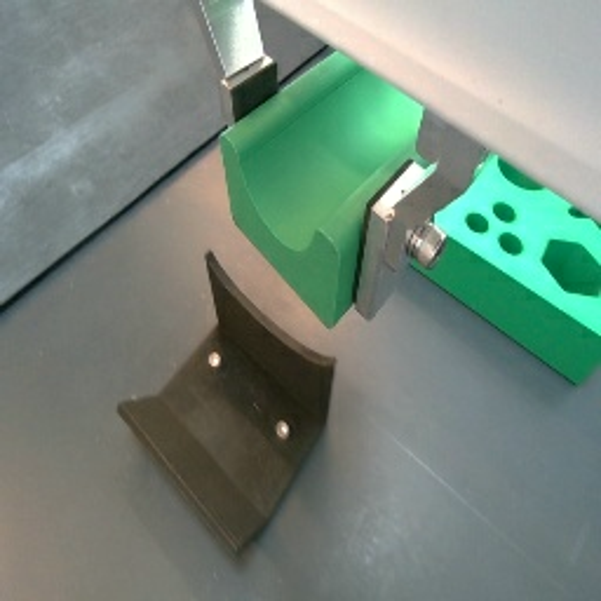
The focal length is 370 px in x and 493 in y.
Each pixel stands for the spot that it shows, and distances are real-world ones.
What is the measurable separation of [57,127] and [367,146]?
366mm

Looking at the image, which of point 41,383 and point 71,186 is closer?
point 41,383

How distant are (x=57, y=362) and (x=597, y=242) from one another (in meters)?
0.494

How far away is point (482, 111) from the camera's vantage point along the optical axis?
0.217ft

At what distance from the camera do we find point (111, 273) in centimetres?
37.3

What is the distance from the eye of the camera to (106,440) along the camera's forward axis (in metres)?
0.293

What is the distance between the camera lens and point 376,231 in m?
0.110

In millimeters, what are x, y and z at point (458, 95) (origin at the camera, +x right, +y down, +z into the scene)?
(31, -29, 68)

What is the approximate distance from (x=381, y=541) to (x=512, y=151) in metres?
0.247

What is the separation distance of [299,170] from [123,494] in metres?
0.234

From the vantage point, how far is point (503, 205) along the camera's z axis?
0.355 m

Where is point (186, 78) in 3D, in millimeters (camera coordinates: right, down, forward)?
(-135, -210, 459)

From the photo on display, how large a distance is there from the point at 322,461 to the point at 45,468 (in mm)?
215

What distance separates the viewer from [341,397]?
1.023ft

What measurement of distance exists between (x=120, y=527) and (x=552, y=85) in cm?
30.3

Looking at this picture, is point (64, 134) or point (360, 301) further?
point (64, 134)

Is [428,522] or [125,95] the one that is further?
[125,95]

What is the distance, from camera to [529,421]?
0.303m

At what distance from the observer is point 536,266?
0.316 m

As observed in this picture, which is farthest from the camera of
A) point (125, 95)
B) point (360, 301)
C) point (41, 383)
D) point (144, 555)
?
point (125, 95)

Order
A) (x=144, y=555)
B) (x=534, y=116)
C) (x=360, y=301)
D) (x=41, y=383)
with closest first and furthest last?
(x=534, y=116), (x=360, y=301), (x=144, y=555), (x=41, y=383)

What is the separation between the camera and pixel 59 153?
1.236 ft

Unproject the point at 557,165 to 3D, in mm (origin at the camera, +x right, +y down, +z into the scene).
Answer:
(44, -17, 61)
